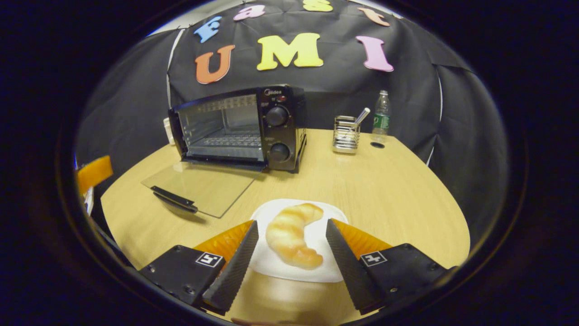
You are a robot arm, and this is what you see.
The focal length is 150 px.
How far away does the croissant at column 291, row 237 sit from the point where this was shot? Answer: 13.4 cm
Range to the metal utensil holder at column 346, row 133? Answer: 39.0 cm
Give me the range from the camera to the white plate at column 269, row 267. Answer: 12.4 cm
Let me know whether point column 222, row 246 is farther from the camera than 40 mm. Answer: yes
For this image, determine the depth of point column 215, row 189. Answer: 26.9 cm
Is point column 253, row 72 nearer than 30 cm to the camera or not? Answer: no
